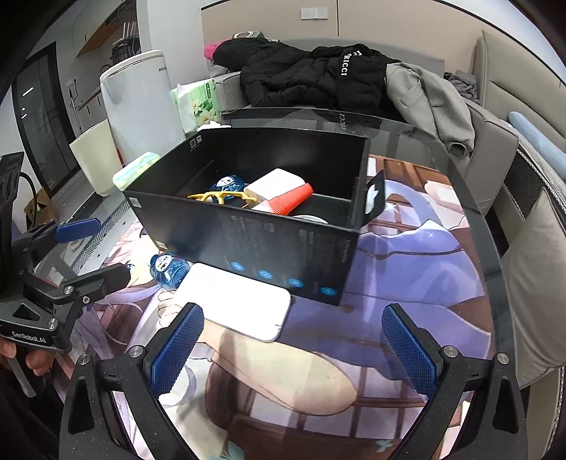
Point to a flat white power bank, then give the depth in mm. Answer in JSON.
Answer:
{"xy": [235, 301], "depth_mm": 145}

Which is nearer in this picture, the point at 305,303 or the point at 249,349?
the point at 249,349

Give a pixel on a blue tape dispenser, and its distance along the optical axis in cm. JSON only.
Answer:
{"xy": [226, 185], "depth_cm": 21.4}

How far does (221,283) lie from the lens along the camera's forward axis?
154 mm

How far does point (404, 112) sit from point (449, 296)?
2.364 feet

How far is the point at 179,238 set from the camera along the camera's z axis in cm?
15.0

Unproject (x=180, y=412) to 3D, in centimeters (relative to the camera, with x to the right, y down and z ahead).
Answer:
(-7.3, 10.9, 9.5)

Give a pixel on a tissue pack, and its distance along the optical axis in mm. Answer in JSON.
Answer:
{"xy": [198, 103], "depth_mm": 365}

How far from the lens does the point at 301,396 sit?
0.350 feet

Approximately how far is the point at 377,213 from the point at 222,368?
0.137m

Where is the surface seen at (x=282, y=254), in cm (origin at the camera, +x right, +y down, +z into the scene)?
(-0.6, 0.5, 11.9)

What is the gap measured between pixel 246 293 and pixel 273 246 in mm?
51

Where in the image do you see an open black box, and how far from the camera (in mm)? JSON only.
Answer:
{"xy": [283, 244], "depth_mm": 113}

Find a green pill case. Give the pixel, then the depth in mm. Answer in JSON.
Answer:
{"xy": [136, 170], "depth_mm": 246}

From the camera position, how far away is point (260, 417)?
0.321 ft

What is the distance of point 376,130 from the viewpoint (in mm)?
377

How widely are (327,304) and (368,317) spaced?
31 mm

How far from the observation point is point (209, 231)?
0.417 ft

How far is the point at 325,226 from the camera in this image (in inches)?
3.69

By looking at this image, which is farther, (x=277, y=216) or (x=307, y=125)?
(x=307, y=125)

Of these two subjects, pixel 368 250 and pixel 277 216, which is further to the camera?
pixel 368 250

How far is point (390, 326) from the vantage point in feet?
0.326

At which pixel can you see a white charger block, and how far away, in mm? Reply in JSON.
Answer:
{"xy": [274, 186], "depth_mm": 191}
